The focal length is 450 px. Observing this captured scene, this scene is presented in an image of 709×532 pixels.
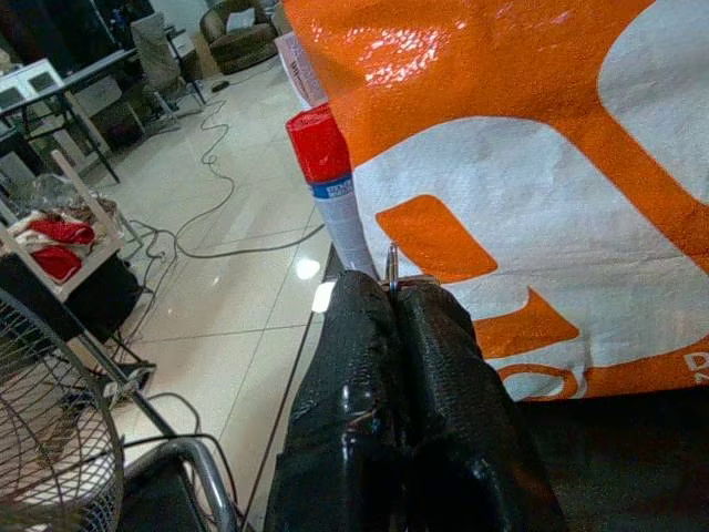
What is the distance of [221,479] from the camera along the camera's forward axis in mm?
552

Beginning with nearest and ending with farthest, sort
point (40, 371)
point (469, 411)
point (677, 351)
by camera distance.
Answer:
point (469, 411) → point (677, 351) → point (40, 371)

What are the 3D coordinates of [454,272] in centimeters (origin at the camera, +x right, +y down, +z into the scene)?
(5.9, 0.6, 26.4)

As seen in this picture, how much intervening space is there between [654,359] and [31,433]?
435mm

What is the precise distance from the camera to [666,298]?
23.2 centimetres

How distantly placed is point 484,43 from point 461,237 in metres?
0.099

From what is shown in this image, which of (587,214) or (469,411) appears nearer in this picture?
(469,411)

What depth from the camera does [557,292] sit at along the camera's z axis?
0.245 metres

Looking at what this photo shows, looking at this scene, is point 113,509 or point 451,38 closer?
point 451,38

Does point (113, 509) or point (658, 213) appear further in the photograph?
point (113, 509)

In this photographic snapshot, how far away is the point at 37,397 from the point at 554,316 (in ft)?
1.228

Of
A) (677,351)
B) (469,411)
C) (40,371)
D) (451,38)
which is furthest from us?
(40,371)

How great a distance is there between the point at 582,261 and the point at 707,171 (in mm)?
64

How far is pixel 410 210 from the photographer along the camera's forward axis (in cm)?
25.8

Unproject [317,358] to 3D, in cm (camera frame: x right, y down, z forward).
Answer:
(-0.6, 1.5, 6.9)

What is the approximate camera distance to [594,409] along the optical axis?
1.049 ft

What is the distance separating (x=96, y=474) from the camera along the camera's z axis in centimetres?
37.8

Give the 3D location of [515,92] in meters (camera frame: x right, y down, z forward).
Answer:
(0.071, -0.075, 0.196)

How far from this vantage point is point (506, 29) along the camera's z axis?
0.602ft

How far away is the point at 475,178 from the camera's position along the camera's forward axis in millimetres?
227

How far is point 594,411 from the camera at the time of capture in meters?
0.319

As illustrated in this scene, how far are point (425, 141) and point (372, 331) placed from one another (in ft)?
0.587

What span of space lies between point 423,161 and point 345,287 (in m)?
0.167
